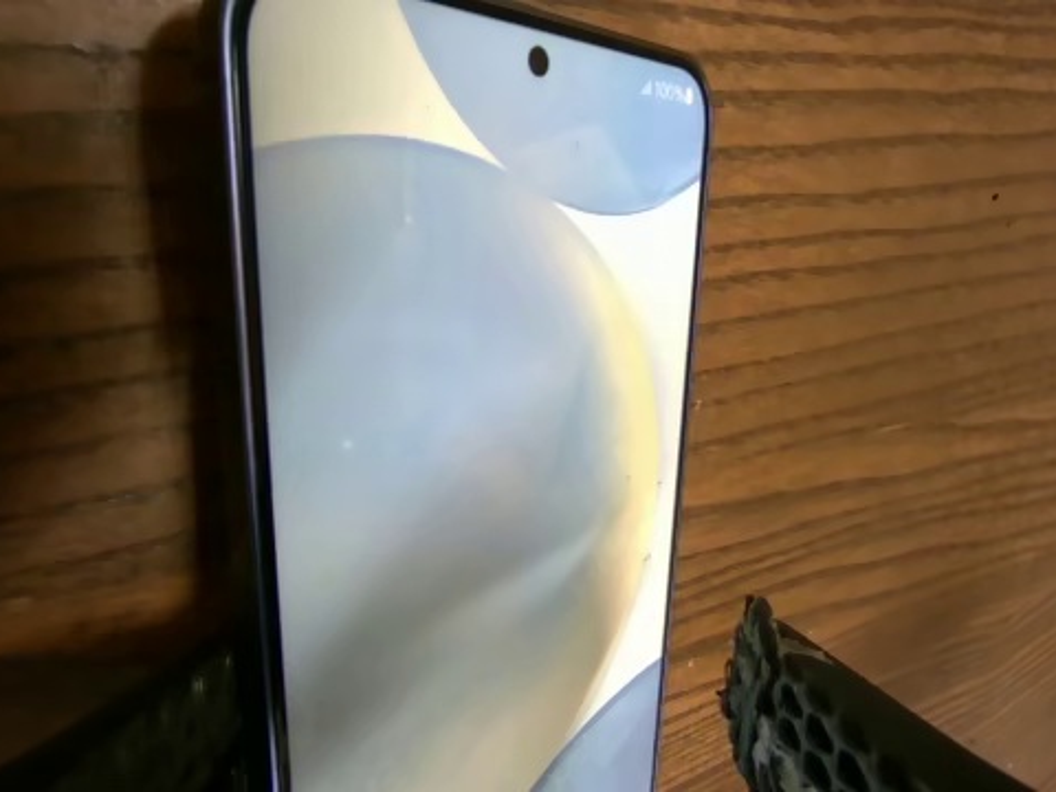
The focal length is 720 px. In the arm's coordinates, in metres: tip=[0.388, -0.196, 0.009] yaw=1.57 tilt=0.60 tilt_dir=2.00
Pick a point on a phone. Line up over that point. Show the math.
Phone: pixel (465, 135)
Where the gripper would land: (482, 628)
Offset right in the image ≈ -0.003 m
Offset up in the image ≈ 0.066 m
Image right, in the arm's axes = (cos(yaw), sin(yaw)) = (cos(1.57), sin(1.57)) = (0.001, 1.000)
Image up, in the arm's axes = (-sin(yaw), cos(yaw)) = (-1.000, 0.001)
Move = offset right × image right + offset up × image up = -0.003 × (0.001, 1.000) + 0.066 × (-1.000, 0.001) = (-0.066, -0.003) m
Target = tip + move = (0.388, -0.196) + (-0.066, -0.003) = (0.322, -0.199) m
Length of the move = √((-0.066)² + (-0.003)²) = 0.066 m
Lined up before the move (within 0.02 m)? 0.066 ≥ 0.02, so no
